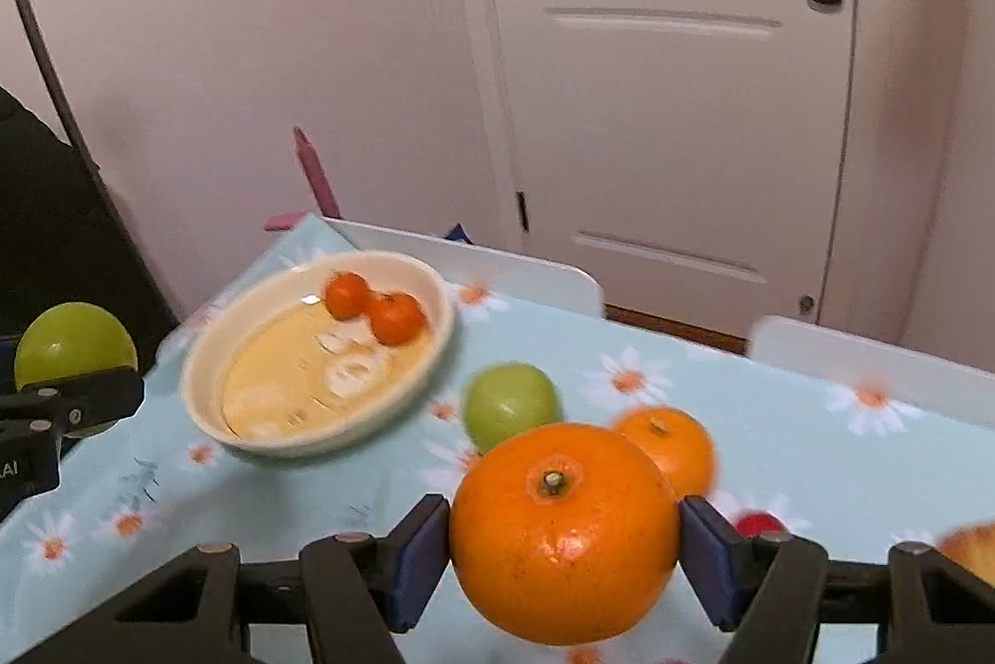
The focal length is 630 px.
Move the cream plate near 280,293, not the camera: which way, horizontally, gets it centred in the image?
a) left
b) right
b)
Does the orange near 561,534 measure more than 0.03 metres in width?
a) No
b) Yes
b)
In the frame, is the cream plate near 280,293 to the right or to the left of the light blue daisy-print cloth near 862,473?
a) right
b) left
b)
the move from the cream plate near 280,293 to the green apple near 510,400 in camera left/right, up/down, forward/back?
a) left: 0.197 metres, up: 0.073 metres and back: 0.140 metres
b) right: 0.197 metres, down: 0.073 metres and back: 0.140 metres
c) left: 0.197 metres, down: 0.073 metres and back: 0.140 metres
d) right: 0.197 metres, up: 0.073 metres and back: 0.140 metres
b)
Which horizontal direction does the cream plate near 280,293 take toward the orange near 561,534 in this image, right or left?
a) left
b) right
b)
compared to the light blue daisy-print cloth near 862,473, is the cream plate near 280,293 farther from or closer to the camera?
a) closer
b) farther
b)
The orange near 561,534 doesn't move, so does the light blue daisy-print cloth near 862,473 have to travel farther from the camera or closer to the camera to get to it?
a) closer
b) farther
a)
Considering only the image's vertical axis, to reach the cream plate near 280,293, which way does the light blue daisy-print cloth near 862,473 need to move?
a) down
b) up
b)
